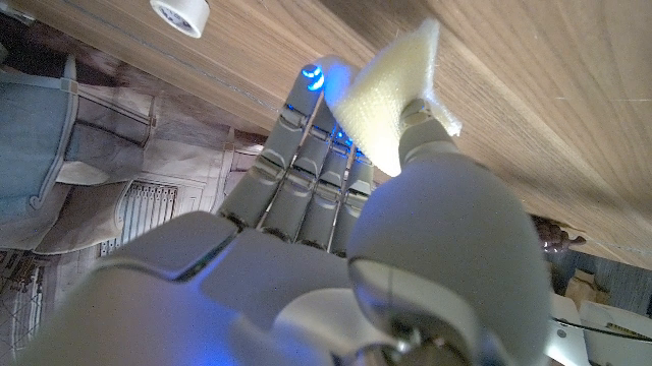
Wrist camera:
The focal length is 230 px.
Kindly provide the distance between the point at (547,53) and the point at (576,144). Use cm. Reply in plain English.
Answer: Straight-line distance, the point at (547,53) to the point at (576,144): 12.5 centimetres.
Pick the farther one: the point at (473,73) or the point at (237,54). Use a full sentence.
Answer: Out of the point at (473,73) and the point at (237,54), the one further from the camera is the point at (237,54).
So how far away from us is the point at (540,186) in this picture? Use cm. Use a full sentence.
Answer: The point at (540,186) sits 32.2 centimetres from the camera.
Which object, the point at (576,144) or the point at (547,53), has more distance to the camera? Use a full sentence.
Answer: Of the point at (576,144) and the point at (547,53), the more distant from the viewpoint is the point at (576,144).
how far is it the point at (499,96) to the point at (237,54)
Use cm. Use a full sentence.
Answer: Taking depth into account, the point at (499,96) and the point at (237,54) are 28.6 centimetres apart.
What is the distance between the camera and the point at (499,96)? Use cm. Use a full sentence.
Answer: The distance from the camera to the point at (499,96) is 18.3 centimetres.
